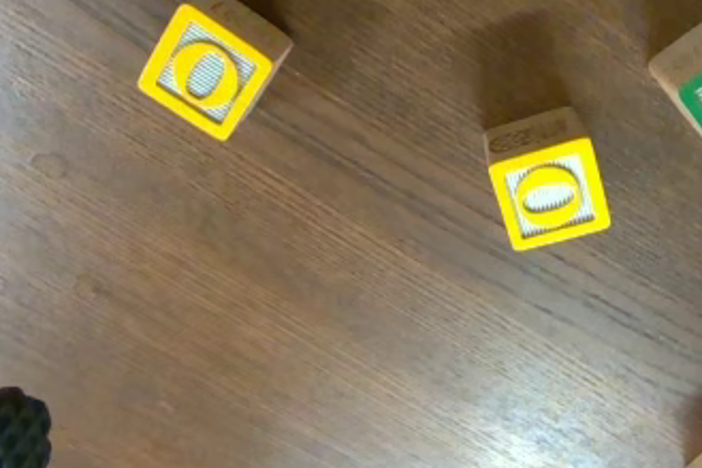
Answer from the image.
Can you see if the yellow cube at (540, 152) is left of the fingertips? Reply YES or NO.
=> NO
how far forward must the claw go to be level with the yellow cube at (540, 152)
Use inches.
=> 4.4 in
